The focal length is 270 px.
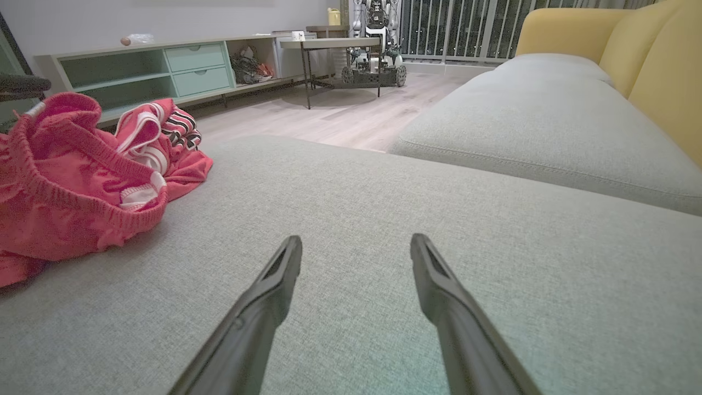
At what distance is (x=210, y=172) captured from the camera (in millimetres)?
355

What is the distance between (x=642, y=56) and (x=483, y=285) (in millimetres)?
1612

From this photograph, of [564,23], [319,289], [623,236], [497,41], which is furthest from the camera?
[497,41]

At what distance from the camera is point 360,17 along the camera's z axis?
261.4 cm

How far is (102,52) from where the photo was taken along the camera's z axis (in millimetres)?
1493

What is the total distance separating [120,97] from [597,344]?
242.1 cm

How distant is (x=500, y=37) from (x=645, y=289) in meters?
4.02

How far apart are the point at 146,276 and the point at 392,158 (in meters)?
0.31

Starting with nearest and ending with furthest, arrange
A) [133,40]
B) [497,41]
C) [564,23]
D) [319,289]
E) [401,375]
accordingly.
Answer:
[401,375] → [319,289] → [133,40] → [564,23] → [497,41]

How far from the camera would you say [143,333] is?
0.17m

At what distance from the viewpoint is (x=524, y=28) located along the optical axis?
2189mm

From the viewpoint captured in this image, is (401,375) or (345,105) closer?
(401,375)

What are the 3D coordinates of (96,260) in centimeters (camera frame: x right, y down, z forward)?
(-21.8, 3.5, 22.4)

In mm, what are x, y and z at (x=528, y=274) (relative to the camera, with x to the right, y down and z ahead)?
(121, 37, 182)

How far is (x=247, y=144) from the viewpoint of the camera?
0.46 m

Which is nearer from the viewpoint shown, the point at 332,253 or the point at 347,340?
the point at 347,340

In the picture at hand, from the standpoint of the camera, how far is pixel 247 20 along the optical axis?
237.7 cm

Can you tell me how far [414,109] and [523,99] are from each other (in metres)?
1.51

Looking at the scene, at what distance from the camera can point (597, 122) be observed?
541mm

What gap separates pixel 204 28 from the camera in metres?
2.12

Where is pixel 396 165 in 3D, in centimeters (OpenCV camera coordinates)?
(5.9, -7.1, 35.7)

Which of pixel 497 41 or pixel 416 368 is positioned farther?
pixel 497 41

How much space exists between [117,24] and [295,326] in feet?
8.17
